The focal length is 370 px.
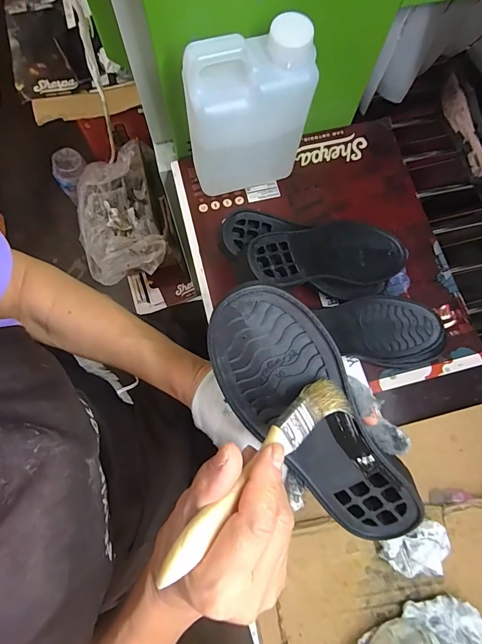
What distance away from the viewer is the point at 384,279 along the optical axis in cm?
44.9

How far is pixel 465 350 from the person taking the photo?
1.522 feet

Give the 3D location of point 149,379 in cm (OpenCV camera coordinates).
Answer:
(-7.9, 5.0, 31.9)

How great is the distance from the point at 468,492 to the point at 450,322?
0.661ft

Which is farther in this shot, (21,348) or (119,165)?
(119,165)

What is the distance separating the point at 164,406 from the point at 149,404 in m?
0.017

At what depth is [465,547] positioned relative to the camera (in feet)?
1.270

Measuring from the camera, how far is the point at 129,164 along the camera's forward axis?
1.112 meters

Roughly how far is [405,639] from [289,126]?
51.9cm

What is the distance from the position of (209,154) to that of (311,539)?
1.417 feet

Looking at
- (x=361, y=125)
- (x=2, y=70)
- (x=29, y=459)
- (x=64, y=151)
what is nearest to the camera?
(x=29, y=459)

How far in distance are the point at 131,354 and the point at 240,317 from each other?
0.442 feet

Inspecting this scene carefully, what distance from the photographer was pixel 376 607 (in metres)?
0.377

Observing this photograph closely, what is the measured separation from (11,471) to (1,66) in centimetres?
209.3

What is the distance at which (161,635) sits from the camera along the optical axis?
24.1cm

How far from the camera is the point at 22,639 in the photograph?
0.177m

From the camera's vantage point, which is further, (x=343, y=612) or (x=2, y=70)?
(x=2, y=70)

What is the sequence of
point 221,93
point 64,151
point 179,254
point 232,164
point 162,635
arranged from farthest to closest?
1. point 64,151
2. point 179,254
3. point 232,164
4. point 221,93
5. point 162,635

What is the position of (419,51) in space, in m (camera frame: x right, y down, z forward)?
(0.232, -0.351, 0.477)

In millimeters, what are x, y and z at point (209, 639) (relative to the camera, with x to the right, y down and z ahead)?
(-90, 920, 1063)

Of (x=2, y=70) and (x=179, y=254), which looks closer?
(x=179, y=254)

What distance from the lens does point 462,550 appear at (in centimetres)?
38.7

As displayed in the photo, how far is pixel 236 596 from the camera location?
0.181 metres
